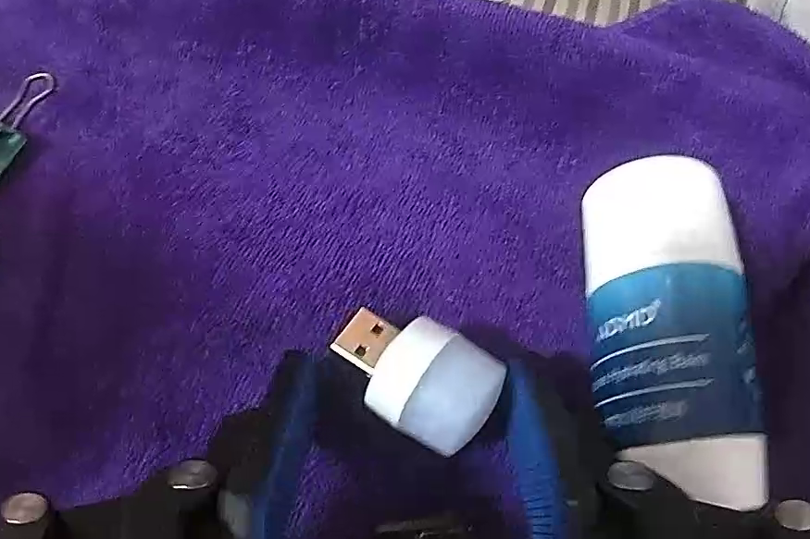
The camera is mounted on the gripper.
**is the white charger thinner than 0.042 m across
Return JSON.**
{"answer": true}

**What depth does the camera see the white charger at (m)? Return JSON.**
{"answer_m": 0.105}

